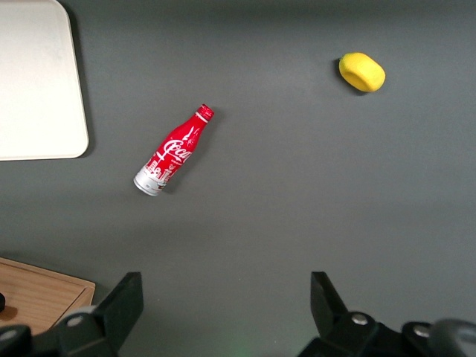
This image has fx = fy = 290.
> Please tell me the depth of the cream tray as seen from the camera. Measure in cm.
49.9
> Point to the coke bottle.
<172, 150>
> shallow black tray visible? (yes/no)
No
